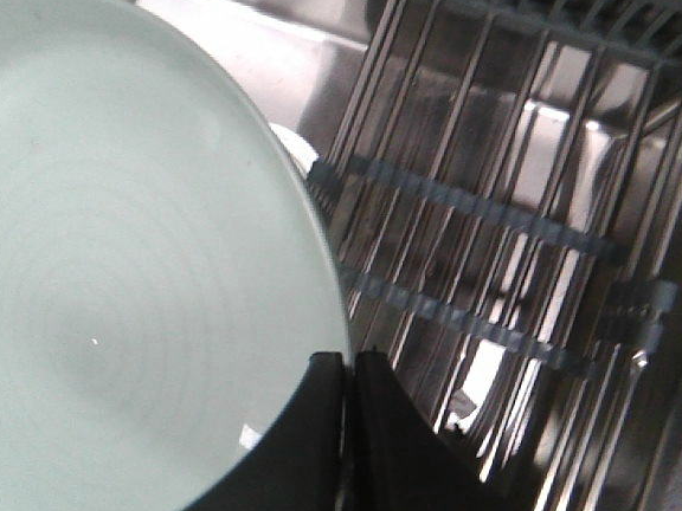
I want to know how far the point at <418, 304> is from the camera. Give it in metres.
0.359

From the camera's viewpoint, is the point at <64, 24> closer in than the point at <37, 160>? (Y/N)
Y

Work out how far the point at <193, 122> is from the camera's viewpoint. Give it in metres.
0.154

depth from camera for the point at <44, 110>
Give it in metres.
0.173

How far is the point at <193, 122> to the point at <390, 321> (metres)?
0.237

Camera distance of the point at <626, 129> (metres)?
0.354

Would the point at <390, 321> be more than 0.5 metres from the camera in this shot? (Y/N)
N

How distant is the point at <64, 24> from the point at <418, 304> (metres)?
0.253

